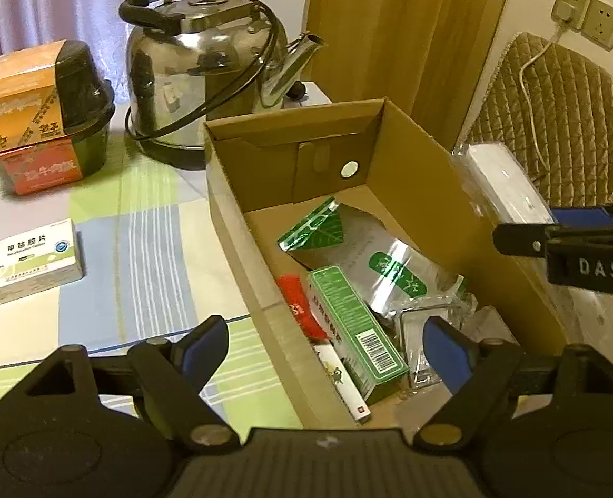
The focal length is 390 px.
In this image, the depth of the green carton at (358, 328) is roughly 11.8 in.
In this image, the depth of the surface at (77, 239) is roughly 15.8 in.
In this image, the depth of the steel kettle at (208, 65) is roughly 16.5 in.
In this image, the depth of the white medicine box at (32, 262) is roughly 13.5 in.
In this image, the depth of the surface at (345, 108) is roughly 15.8 in.
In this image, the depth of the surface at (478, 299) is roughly 14.6 in.
